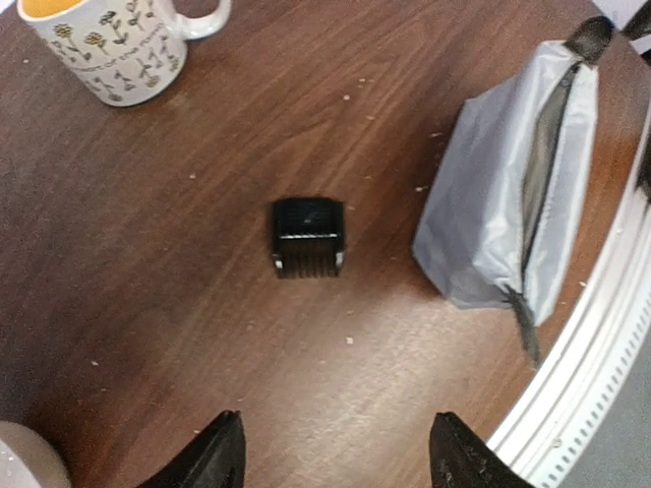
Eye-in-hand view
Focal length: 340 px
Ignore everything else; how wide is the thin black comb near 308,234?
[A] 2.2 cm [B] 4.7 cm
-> B
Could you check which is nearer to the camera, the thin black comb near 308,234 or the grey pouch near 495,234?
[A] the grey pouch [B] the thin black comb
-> A
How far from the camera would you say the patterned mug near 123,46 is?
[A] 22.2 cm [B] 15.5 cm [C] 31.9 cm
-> B
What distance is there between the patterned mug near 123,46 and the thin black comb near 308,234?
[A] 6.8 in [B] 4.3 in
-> A
